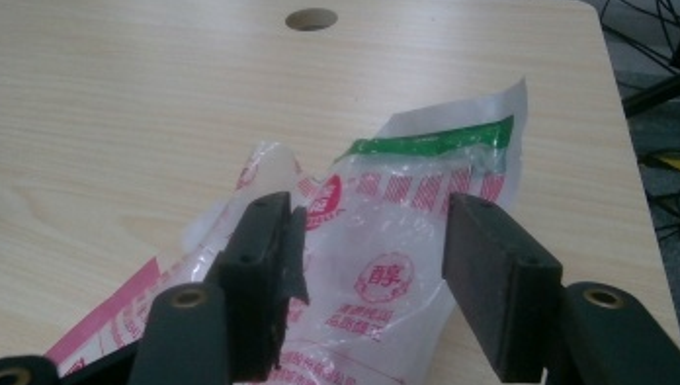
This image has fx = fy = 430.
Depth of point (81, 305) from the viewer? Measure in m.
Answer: 0.202 m
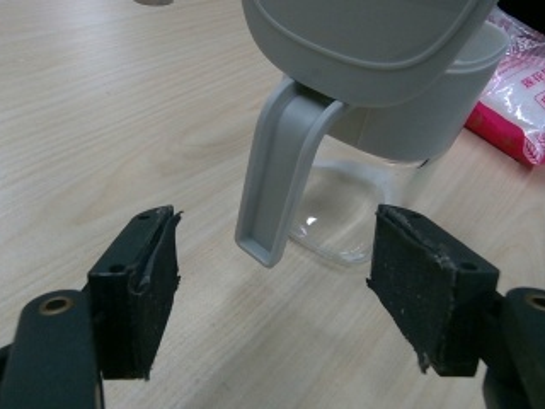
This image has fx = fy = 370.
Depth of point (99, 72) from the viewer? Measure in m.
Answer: 0.284 m
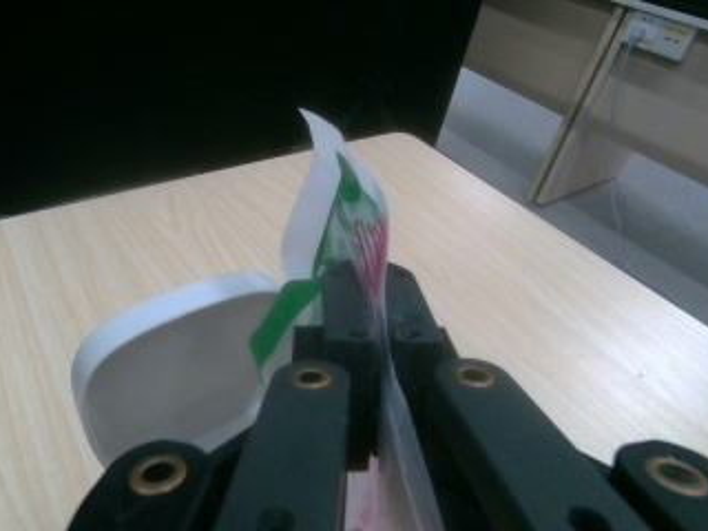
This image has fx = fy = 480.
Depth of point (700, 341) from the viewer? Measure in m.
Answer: 0.438 m
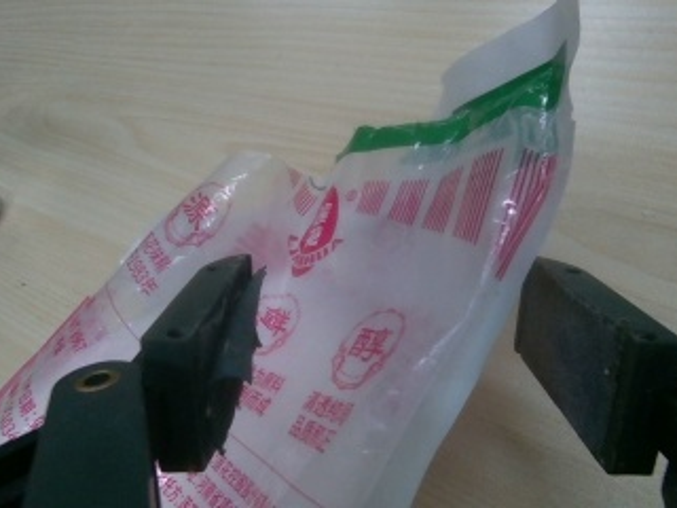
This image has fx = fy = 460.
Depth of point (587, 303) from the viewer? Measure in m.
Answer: 0.076 m
